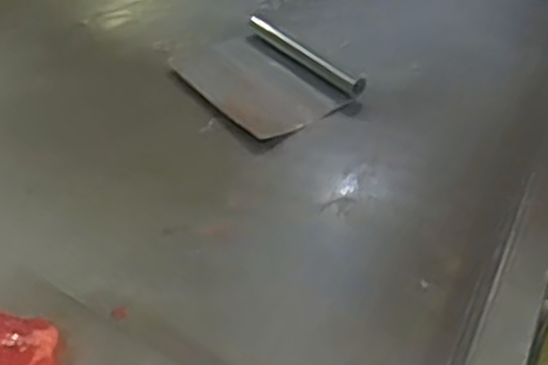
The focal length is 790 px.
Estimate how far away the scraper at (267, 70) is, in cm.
79.8
